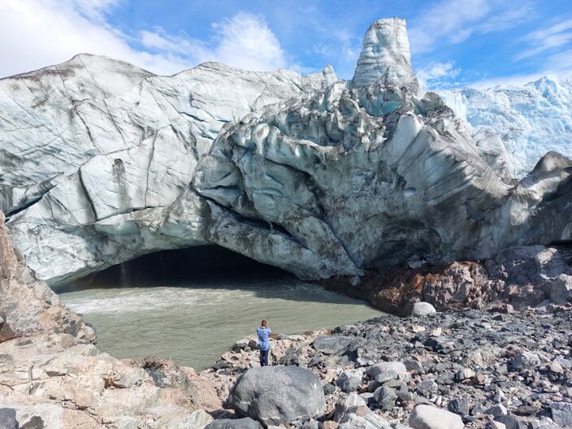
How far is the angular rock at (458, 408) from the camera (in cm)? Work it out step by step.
Opposite edges: (447, 407), (468, 407)
Physical span ≈ 24.1 cm
Apparent span = 468 - 447 = 21 px
Focal length ≈ 400 px
Distance from the camera = focal length * physical span / apparent span = 400 * 24.1 / 21 = 459.0 cm
